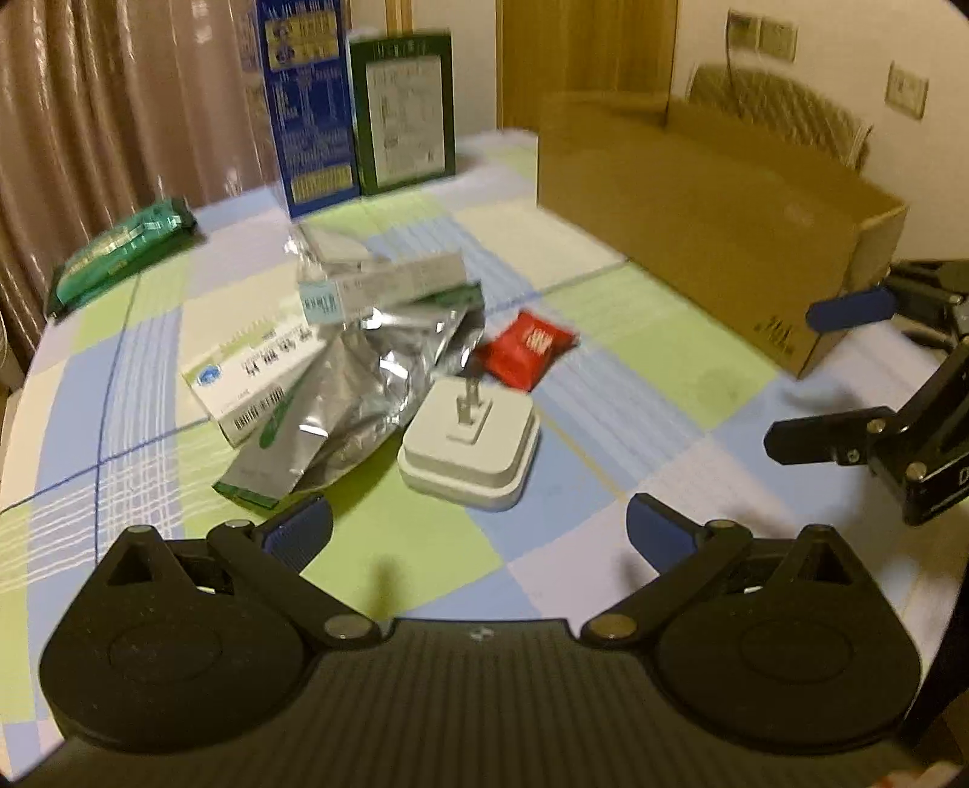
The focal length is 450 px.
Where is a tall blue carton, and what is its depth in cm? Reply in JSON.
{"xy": [301, 36], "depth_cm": 33.3}
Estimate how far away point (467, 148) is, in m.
0.646
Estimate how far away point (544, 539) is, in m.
0.204
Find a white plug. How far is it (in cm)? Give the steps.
Pixel: (472, 436)
Opposite edges: (411, 424), (531, 459)
Apparent size = √((531 - 411)² + (459 - 424)²) = 125 px
True size ≈ 6.2 cm
Depth = focal length × true size / apparent size = 450 × 6.2 / 125 = 22.3 cm
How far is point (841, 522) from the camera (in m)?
0.191
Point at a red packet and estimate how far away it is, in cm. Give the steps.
Pixel: (526, 348)
Opposite edges: (506, 328), (548, 367)
Apparent size = √((548 - 506)² + (367 - 328)²) = 57 px
True size ≈ 3.6 cm
Depth = focal length × true size / apparent size = 450 × 3.6 / 57 = 28.4 cm
